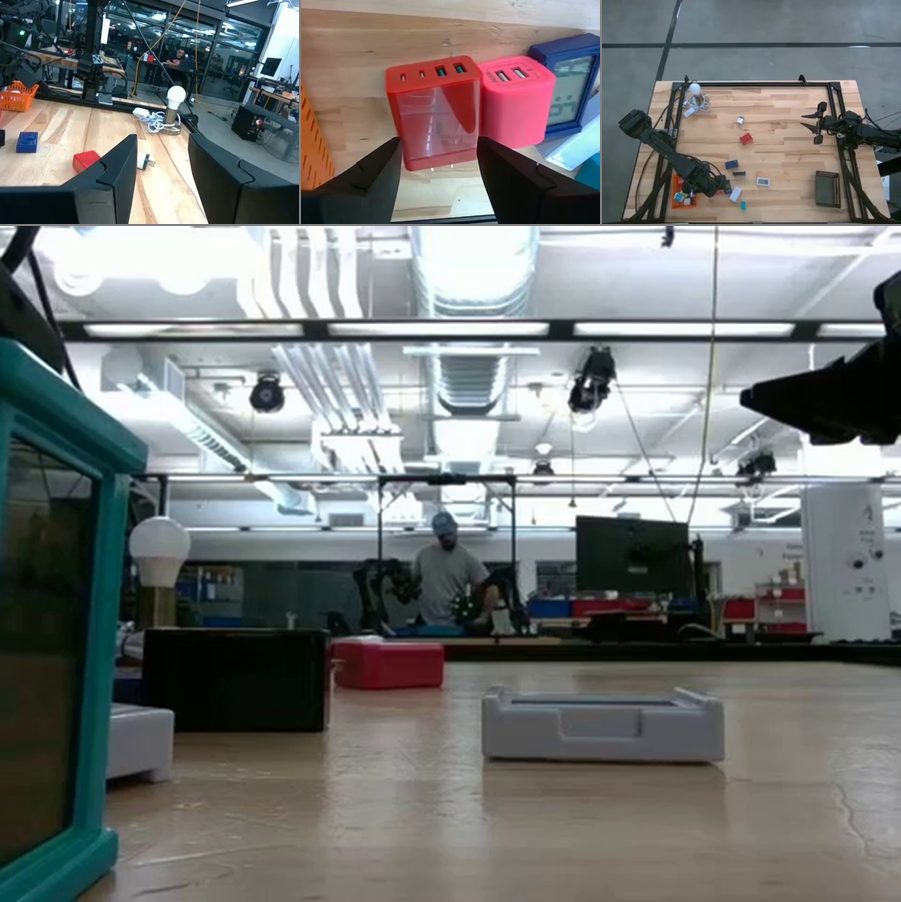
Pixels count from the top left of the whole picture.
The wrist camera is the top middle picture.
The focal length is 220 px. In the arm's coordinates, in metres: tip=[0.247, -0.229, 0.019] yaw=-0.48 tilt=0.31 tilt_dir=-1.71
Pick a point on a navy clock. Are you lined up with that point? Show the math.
Navy clock: at (572, 85)
Where the gripper would land: (440, 140)
Error right in the image: about 0.077 m
Error up in the image: about 0.019 m
Image right, in the arm's axes = (cos(yaw), sin(yaw)) = (cos(-0.48), sin(-0.48)) = (0.887, -0.462)
Image up, in the arm's axes = (-sin(yaw), cos(yaw)) = (0.462, 0.887)
Move = error right * image right + error up * image up = 0.077 * (0.887, -0.462) + 0.019 * (0.462, 0.887) = (0.077, -0.019) m
New position = tip + move = (0.247, -0.229) + (0.077, -0.019) = (0.324, -0.248) m
Distance to move = sqrt(0.077^2 + (-0.019)^2) = 0.079 m
Lined up (within 0.02 m)? 0.079 >= 0.02, so no
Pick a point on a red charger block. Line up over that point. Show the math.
Red charger block: at (433, 108)
Where the gripper would land: (440, 140)
Error right in the image: about -0.003 m
Error up in the image: about 0.020 m
Image right, in the arm's axes = (cos(yaw), sin(yaw)) = (cos(-0.48), sin(-0.48)) = (0.887, -0.462)
Image up, in the arm's axes = (-sin(yaw), cos(yaw)) = (0.462, 0.887)
Move = error right * image right + error up * image up = -0.003 * (0.887, -0.462) + 0.020 * (0.462, 0.887) = (0.007, 0.019) m
New position = tip + move = (0.247, -0.229) + (0.007, 0.019) = (0.254, -0.210) m
Distance to move = sqrt(0.007^2 + 0.019^2) = 0.02025 m
Lined up to begin with (within 0.02 m)? 0.02025 >= 0.02, so no
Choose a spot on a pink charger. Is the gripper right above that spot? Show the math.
Pink charger: at (516, 101)
Where the gripper would land: (440, 140)
Error right in the image: about 0.034 m
Error up in the image: about 0.024 m
Image right, in the arm's axes = (cos(yaw), sin(yaw)) = (cos(-0.48), sin(-0.48)) = (0.887, -0.462)
Image up, in the arm's axes = (-sin(yaw), cos(yaw)) = (0.462, 0.887)
Move = error right * image right + error up * image up = 0.034 * (0.887, -0.462) + 0.024 * (0.462, 0.887) = (0.041, 0.006) m
New position = tip + move = (0.247, -0.229) + (0.041, 0.006) = (0.288, -0.223) m
Distance to move = sqrt(0.041^2 + 0.006^2) = 0.041 m
Lined up (within 0.02 m)? 0.041 >= 0.02, so no
